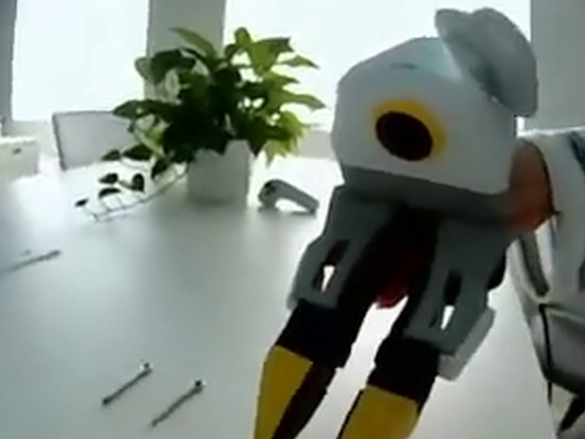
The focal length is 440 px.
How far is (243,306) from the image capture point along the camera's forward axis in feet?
1.383

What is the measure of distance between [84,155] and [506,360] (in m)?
1.584

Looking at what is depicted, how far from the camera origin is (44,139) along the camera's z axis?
3.396 m

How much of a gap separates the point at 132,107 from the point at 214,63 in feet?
0.592

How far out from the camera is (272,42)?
80.0cm

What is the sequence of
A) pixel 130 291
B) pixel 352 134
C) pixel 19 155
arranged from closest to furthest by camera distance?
1. pixel 352 134
2. pixel 130 291
3. pixel 19 155

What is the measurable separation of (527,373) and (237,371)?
269mm

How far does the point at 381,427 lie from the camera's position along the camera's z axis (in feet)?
0.467

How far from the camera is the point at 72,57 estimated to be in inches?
124.60

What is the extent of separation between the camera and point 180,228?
674mm

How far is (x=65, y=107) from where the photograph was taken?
3.273 m

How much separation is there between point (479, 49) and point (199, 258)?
1.475 ft

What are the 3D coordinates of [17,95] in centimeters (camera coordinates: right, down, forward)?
(-245.9, -128.5, 345.4)

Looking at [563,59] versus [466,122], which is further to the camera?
[563,59]

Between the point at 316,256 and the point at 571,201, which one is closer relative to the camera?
the point at 316,256

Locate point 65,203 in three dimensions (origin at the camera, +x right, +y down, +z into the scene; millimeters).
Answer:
(-434, -44, 783)

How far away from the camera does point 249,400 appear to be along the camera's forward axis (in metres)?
0.278

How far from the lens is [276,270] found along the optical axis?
20.95 inches

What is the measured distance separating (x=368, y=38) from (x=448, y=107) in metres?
2.432

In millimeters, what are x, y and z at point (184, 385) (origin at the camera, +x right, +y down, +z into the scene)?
(-73, 114, 283)

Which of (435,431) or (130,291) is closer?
(435,431)

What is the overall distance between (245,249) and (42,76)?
3663 millimetres

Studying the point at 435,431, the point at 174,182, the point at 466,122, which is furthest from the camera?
the point at 174,182
